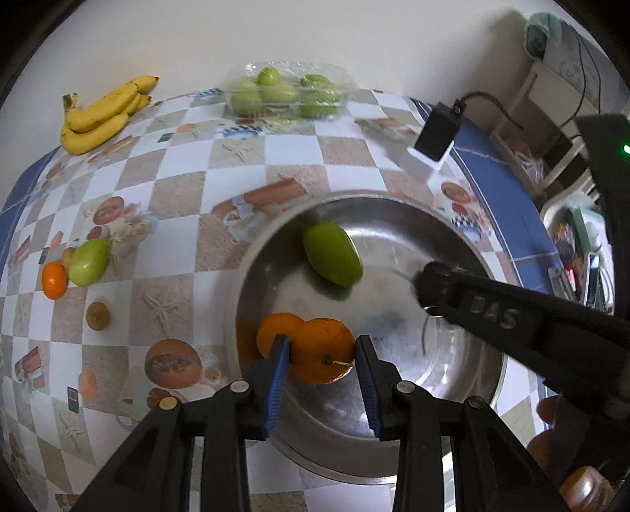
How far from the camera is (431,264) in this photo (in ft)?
0.668

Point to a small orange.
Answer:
(54, 281)

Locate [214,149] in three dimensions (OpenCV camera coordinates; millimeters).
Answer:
(-126, -154, 243)

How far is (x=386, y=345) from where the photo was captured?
185 mm

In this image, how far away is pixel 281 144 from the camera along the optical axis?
0.852 ft

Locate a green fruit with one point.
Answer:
(89, 262)

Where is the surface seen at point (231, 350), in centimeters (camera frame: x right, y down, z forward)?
(-5.4, 4.5, 13.8)

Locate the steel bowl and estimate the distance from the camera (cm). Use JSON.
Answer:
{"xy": [488, 378], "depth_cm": 16.1}

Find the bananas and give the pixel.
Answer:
(104, 114)

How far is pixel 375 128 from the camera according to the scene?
306mm

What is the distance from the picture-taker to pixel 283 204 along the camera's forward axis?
225mm

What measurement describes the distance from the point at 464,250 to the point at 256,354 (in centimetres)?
20.4

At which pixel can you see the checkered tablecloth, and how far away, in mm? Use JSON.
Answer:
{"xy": [236, 158], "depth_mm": 241}

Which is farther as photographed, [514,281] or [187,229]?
[514,281]

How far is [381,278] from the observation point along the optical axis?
0.208 metres

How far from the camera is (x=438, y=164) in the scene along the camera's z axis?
0.825 ft

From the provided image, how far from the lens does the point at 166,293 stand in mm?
176

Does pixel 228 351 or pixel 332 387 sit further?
pixel 332 387

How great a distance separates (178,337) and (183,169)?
187 mm

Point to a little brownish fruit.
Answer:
(97, 316)

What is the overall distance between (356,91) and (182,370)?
498 mm

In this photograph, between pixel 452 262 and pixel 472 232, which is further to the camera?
pixel 472 232

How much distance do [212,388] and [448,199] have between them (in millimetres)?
325
